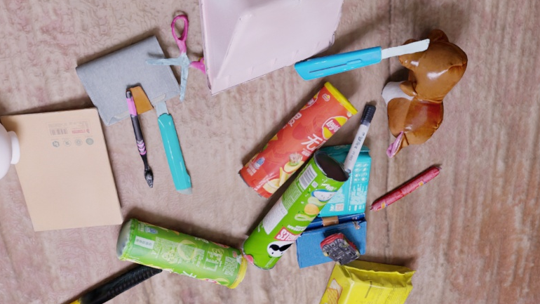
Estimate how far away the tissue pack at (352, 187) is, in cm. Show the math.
Opposite edges: (345, 144), (345, 215)
Actual span across the line of sight ≈ 12.5 cm
Span in the image = 215 - 144 = 71 px
Focal length ≈ 640 px
Depth = focal length × actual span / span in the image = 640 × 12.5 / 71 = 112.7 cm
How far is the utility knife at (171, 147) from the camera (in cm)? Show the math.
Opposite edges: (159, 102), (186, 194)
Actual span across the line of sight ≈ 15.6 cm
Span in the image = √((186 - 159)² + (194 - 102)²) = 96 px
Depth = focal length × actual span / span in the image = 640 × 15.6 / 96 = 104.0 cm
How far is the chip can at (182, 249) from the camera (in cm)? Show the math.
Opposite edges: (118, 236), (245, 273)
Actual span across the line of sight ≈ 22.7 cm
Span in the image = √((245 - 118)² + (273 - 236)²) = 132 px
Depth = focal length × actual span / span in the image = 640 × 22.7 / 132 = 110.1 cm
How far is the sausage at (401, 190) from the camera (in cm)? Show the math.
Opposite edges: (370, 209), (440, 167)
Actual span across the line of sight ≈ 15.2 cm
Span in the image = √((440 - 370)² + (209 - 167)²) = 82 px
Depth = focal length × actual span / span in the image = 640 × 15.2 / 82 = 118.6 cm
